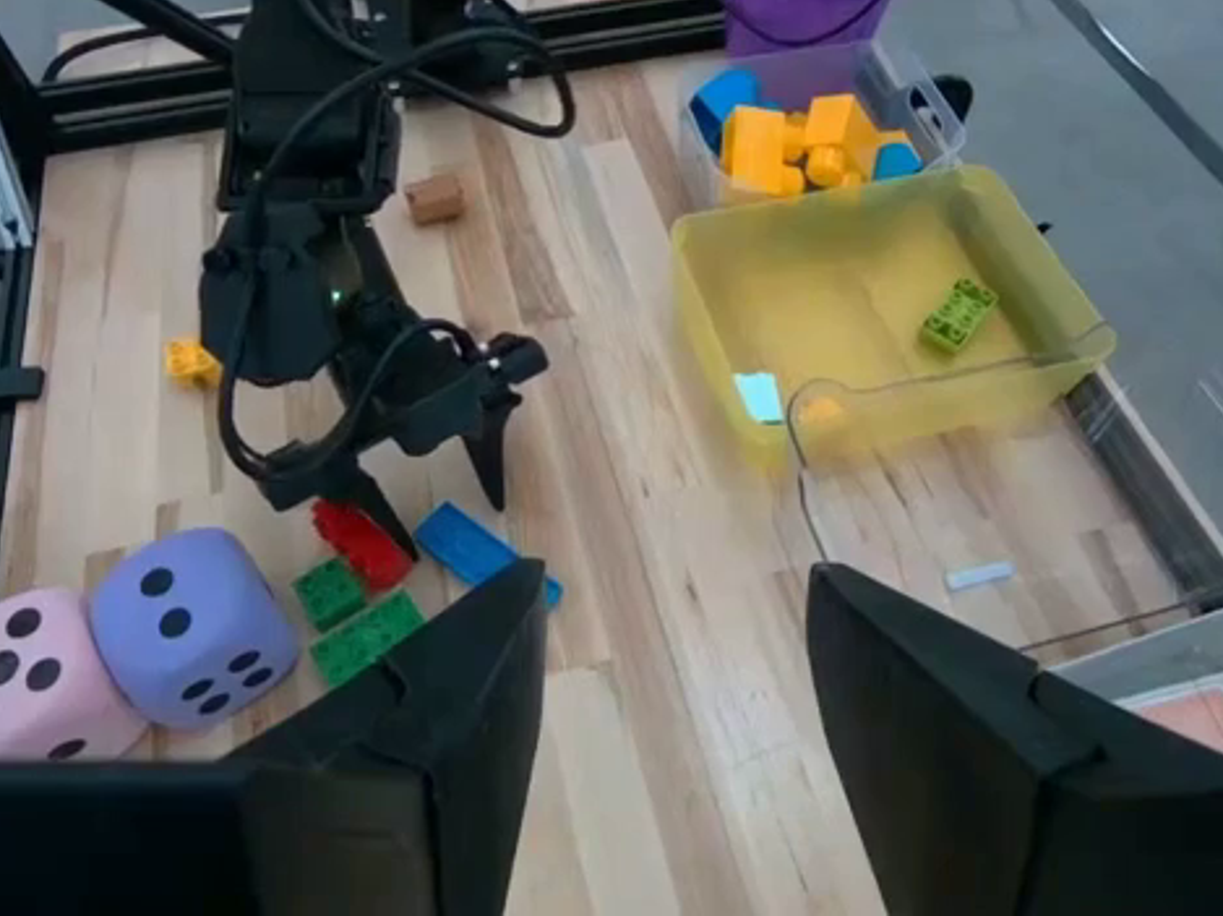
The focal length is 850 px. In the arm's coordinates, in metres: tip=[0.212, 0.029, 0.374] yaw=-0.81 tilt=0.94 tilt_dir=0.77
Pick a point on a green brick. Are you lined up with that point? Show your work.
Green brick: at (329, 588)
Going straight down, the gripper lands at: (627, 899)
Error right in the picture ≈ -0.177 m
Error up in the picture ≈ 0.163 m
Picture right, in the arm's axes = (cos(yaw), sin(yaw)) = (cos(-0.81), sin(-0.81)) = (0.689, -0.724)
Picture up, in the arm's axes = (-sin(yaw), cos(yaw)) = (0.724, 0.689)
Move = error right * picture right + error up * picture up = -0.177 * (0.689, -0.724) + 0.163 * (0.724, 0.689) = (-0.004, 0.240) m
New position = tip + move = (0.212, 0.029) + (-0.004, 0.240) = (0.208, 0.269) m
Distance to move = sqrt((-0.004)^2 + 0.240^2) = 0.240 m
Lined up (within 0.02 m)? 0.240 >= 0.02, so no
